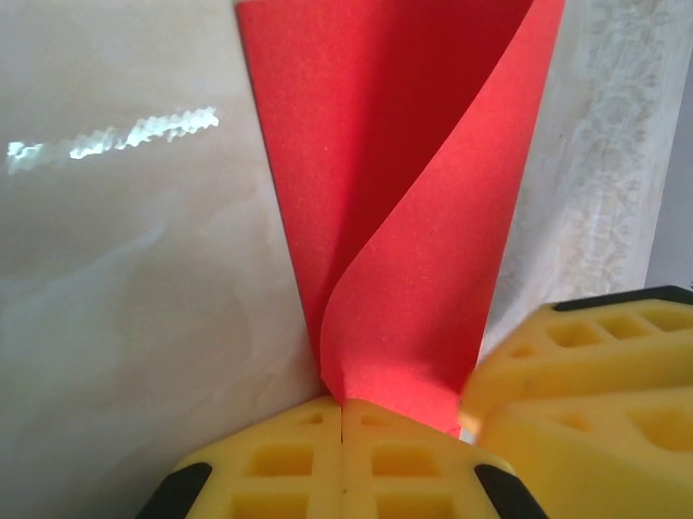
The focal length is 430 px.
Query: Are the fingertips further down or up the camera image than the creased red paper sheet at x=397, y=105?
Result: down
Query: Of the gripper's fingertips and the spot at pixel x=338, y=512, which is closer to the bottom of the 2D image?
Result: the spot at pixel x=338, y=512
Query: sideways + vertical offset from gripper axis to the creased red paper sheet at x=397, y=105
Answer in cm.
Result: 1 centimetre to the right, 6 centimetres up
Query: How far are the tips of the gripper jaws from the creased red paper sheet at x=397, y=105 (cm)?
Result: about 7 centimetres
